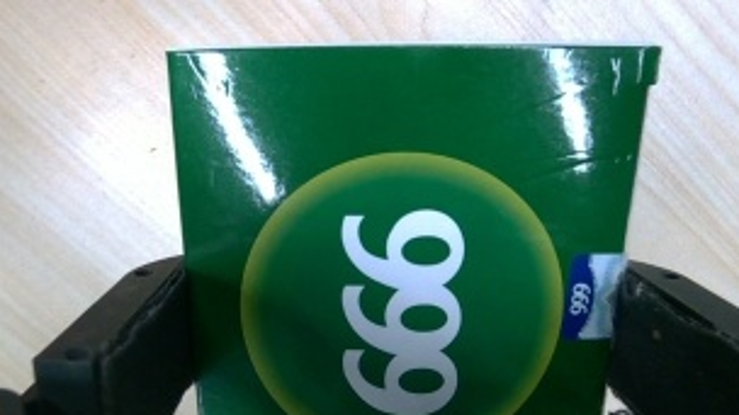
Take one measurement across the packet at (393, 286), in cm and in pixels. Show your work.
True span ≈ 6.8 cm
Endpoints: (190, 286), (613, 286)
Apparent span = 613 - 190 = 423 px
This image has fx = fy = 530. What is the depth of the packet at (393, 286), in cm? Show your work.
Depth = focal length * true span / apparent span = 530 * 6.8 / 423 = 8.5 cm
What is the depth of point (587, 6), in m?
0.169
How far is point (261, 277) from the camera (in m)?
0.085
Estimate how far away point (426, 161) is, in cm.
7.9
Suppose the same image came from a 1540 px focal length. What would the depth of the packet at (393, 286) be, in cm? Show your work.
Depth = focal length * true span / apparent span = 1540 * 6.8 / 423 = 24.8 cm
